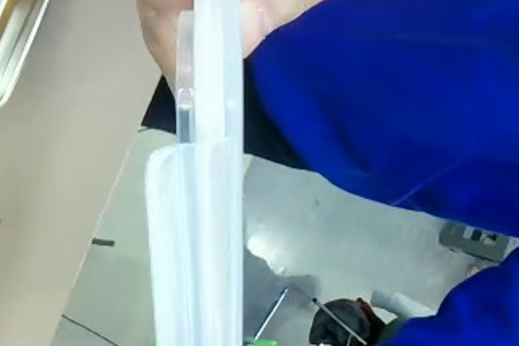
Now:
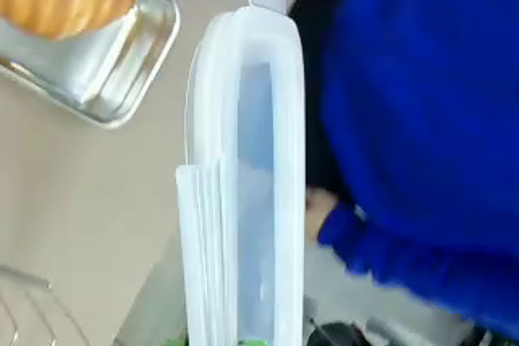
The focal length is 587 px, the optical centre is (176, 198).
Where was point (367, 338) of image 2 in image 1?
[375, 313]
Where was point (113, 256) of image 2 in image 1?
[26, 264]
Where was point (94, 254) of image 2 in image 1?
[2, 264]
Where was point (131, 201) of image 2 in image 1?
[37, 199]
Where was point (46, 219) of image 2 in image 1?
out of view
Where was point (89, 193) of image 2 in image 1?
out of view
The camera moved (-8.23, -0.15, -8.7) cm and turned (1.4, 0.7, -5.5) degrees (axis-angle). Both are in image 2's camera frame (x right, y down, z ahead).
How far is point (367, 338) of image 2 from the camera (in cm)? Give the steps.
Same point in image 1: (375, 313)
Lens distortion: too large to triangulate
Depth ≈ 213.9 cm
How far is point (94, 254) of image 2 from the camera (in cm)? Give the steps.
Same point in image 1: (2, 264)
Lens distortion: too large to triangulate
Depth ≈ 57.7 cm
